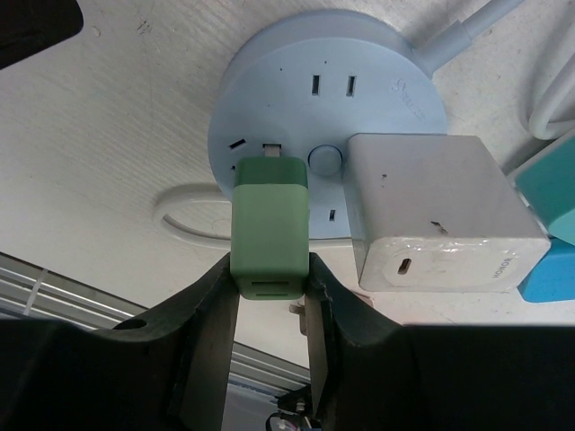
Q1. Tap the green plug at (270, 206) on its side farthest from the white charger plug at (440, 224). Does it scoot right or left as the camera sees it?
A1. Right

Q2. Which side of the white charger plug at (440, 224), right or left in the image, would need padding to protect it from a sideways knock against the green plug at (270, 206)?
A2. Left

